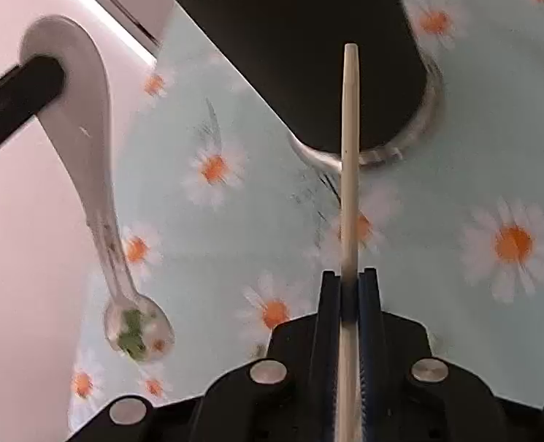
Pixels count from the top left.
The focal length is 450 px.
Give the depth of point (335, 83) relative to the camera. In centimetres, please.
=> 22.7
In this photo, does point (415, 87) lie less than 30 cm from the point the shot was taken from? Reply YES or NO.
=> YES
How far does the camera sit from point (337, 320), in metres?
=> 0.098
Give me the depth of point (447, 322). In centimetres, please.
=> 23.5
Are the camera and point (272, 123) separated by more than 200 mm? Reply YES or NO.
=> YES
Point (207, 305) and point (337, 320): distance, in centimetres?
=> 23.4
